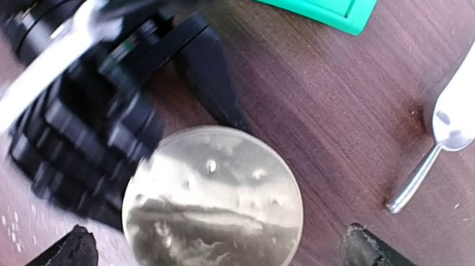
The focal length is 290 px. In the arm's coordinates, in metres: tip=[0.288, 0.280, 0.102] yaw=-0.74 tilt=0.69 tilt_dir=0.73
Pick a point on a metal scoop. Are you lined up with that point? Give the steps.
Metal scoop: at (457, 119)
Spot straight below the gripper: (213, 232)
Gap right in the picture ≈ 0.215 m
Gap up in the picture ≈ 0.053 m
Picture right, in the arm's axes = (cos(yaw), sin(yaw)) = (cos(-0.74), sin(-0.74)) = (0.738, -0.674)
Picture up, in the arm's axes = (-sin(yaw), cos(yaw)) = (0.674, 0.738)
Move = gap right × picture right + gap up × picture up = 0.215 × (0.738, -0.674) + 0.053 × (0.674, 0.738) = (0.194, -0.106) m
Goal = tip + move = (0.288, 0.280) + (0.194, -0.106) = (0.482, 0.174) m
Length of the move = √(0.194² + (-0.106)²) = 0.221 m
Lined up (within 0.02 m)? 0.221 ≥ 0.02, so no
